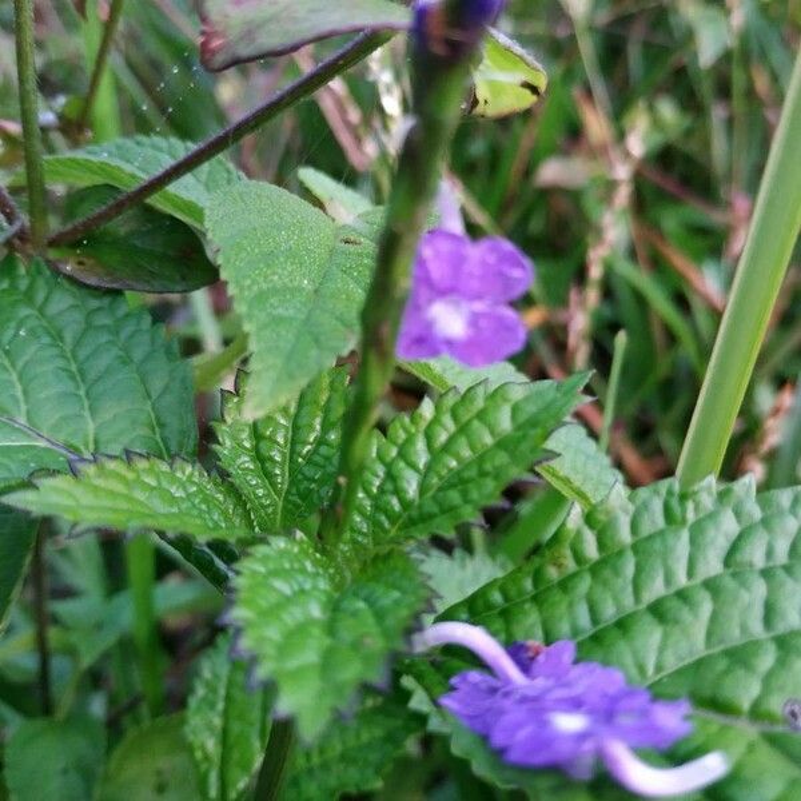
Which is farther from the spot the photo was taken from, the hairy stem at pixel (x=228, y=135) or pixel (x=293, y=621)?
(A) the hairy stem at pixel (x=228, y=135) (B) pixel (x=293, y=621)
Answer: A
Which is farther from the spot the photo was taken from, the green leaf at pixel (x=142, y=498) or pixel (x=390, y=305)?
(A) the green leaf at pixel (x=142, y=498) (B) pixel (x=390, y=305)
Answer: A
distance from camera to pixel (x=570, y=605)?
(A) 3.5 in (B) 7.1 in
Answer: B
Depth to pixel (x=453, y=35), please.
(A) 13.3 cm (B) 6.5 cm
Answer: A
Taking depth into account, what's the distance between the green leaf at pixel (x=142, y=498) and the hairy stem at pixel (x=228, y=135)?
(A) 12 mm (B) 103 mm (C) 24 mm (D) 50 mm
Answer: D
